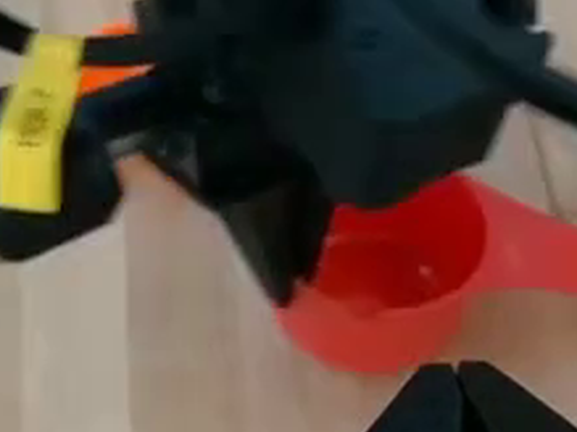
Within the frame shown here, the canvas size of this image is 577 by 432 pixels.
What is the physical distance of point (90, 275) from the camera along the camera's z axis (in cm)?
38.6

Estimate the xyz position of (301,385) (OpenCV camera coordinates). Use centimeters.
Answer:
(0.6, 6.9, 34.6)

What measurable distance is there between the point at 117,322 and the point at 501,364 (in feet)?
0.54

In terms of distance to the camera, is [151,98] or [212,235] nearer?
[151,98]

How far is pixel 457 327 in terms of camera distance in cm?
31.2

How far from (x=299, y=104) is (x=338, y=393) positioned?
0.17 metres

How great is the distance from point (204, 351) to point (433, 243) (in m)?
0.11

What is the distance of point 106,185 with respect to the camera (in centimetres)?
20.8

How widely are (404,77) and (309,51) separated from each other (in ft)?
0.08

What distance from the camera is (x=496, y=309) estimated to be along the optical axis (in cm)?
34.5

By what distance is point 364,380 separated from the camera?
0.34 meters

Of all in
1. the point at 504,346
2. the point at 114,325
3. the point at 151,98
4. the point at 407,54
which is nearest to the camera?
the point at 407,54

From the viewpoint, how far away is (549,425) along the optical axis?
3.23 inches

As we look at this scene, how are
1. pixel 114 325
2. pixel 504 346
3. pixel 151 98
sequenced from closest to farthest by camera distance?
pixel 151 98
pixel 504 346
pixel 114 325

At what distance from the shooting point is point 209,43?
21.6cm

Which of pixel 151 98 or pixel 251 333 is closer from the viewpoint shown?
pixel 151 98

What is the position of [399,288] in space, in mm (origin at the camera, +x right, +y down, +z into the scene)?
(45, 29, 341)

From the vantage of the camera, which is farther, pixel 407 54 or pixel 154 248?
pixel 154 248

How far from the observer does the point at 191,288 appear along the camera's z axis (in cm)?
37.5

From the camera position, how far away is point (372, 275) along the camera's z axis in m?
0.34

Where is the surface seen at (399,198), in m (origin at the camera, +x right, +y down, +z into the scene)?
(0.026, -0.004, 0.197)

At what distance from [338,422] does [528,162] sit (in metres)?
0.14

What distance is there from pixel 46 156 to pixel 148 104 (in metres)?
0.04
